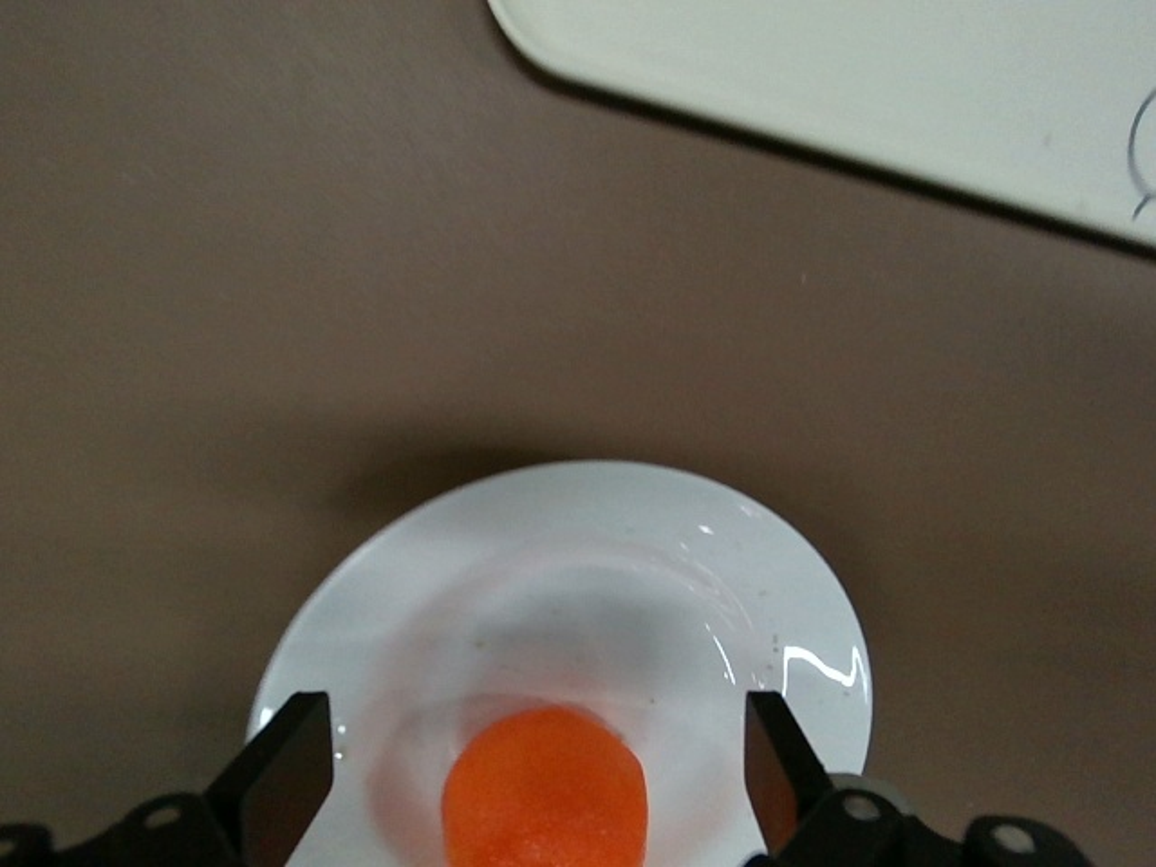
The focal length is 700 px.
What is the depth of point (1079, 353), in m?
0.282
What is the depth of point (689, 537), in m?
0.252
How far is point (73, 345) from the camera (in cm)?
21.6
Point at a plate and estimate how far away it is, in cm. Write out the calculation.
Position in the image: (636, 595)
Edge pixels: (270, 664), (867, 664)
Size in pixels = 867 - 270 = 597 px
Real size ≈ 21.3 cm
Depth = focal length · real size / size in pixels = 700 · 21.3 / 597 = 25.0 cm
